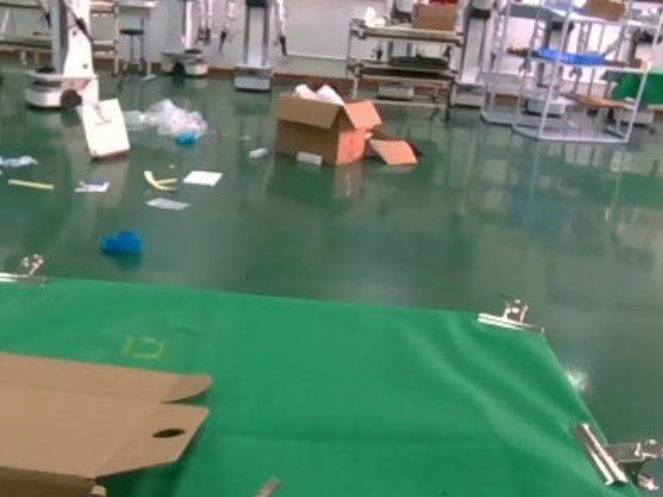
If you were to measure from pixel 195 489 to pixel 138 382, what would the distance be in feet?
0.495

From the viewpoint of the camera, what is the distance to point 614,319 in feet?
8.794

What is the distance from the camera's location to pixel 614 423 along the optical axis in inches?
78.38

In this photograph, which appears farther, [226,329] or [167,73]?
[167,73]

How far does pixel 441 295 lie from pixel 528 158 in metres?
2.518

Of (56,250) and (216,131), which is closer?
(56,250)

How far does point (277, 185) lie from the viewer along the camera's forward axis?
386.4cm

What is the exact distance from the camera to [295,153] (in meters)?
4.394

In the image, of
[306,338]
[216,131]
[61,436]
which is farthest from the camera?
[216,131]

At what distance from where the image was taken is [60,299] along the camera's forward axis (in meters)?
0.745

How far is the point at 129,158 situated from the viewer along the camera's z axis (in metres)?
4.093

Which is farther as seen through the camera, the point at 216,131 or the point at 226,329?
the point at 216,131

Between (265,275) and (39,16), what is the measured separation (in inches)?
184.55

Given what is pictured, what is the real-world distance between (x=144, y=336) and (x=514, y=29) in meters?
6.103

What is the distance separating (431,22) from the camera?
19.346 feet

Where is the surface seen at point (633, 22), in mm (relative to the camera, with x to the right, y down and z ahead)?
(2477, -1856, 5480)

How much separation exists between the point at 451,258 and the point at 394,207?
0.686 meters

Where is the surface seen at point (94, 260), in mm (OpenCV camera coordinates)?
(-969, 48, 2673)

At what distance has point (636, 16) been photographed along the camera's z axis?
224.62 inches

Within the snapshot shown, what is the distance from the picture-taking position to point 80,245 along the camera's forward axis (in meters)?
2.810

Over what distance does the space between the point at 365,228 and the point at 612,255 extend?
48.31 inches

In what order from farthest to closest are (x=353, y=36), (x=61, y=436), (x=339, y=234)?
1. (x=353, y=36)
2. (x=339, y=234)
3. (x=61, y=436)

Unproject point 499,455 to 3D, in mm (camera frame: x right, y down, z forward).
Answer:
(138, 170, 557)
